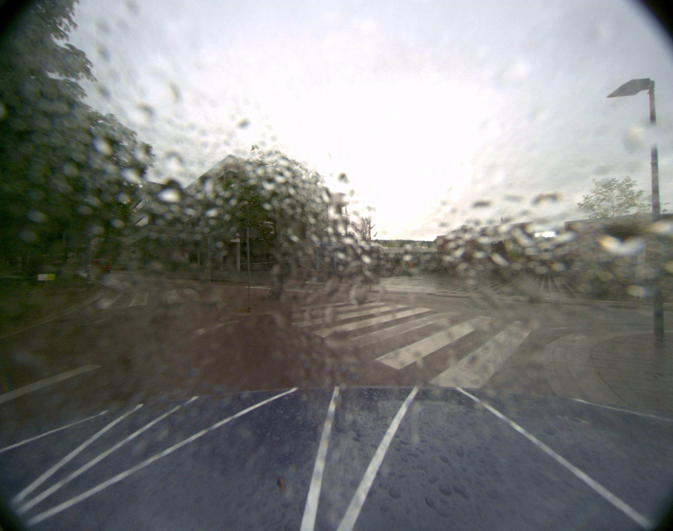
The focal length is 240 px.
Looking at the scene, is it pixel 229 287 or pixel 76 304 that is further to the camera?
pixel 229 287

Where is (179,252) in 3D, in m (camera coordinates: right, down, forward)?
(-27.80, -2.66, 41.48)

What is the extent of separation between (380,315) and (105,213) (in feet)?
59.6

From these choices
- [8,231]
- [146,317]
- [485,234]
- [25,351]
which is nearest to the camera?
[25,351]

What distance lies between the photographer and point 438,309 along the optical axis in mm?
10469

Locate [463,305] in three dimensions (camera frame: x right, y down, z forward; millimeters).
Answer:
(6205, 1841, 11716)

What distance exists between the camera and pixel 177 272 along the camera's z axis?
102 ft

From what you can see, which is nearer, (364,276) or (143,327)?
(143,327)

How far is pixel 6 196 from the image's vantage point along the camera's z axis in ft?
34.0

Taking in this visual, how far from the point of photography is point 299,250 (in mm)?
29588

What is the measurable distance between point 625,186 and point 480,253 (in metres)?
56.3

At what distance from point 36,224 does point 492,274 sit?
73957 mm

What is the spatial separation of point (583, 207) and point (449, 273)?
36.5 metres

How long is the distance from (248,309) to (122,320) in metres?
3.48

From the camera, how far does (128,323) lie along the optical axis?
664 centimetres

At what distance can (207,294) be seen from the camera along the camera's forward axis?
1241cm

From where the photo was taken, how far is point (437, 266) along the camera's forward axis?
5203cm

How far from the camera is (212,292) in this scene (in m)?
13.4

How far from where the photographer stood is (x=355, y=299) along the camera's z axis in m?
12.9

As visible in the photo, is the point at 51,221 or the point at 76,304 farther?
the point at 51,221

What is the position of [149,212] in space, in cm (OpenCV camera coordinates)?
(-3065, -898, 3838)

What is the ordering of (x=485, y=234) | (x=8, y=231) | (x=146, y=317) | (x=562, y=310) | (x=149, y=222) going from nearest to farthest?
(x=146, y=317)
(x=562, y=310)
(x=8, y=231)
(x=149, y=222)
(x=485, y=234)

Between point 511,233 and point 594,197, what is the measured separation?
198 feet
